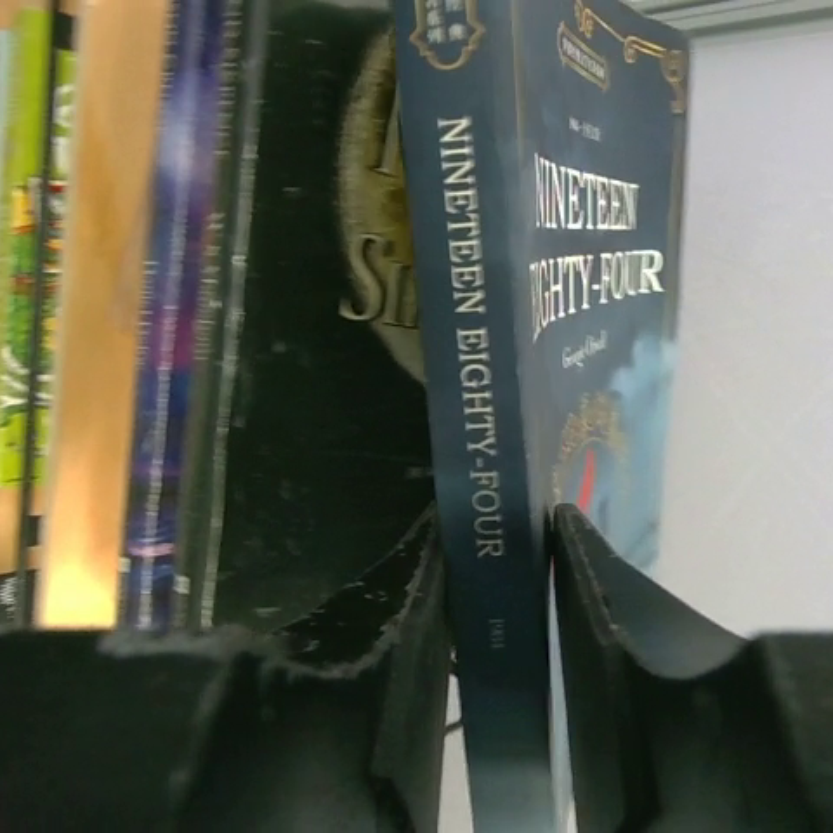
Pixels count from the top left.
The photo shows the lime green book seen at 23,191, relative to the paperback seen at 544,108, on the left.
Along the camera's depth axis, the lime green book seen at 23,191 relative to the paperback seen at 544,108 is farther.
